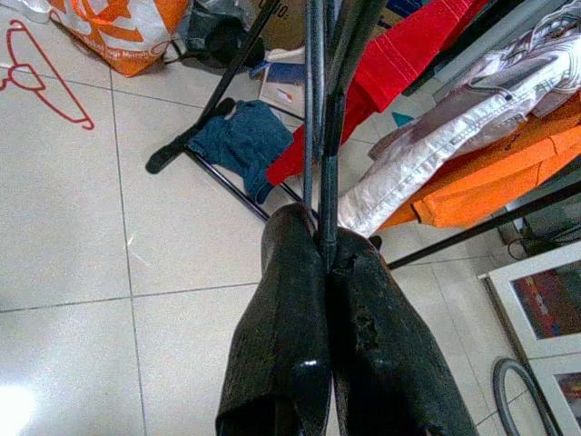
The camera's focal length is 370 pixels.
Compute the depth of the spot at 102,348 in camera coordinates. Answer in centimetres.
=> 70.7 centimetres
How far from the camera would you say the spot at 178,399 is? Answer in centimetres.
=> 73.7 centimetres
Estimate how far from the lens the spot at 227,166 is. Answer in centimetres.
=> 105.3 centimetres
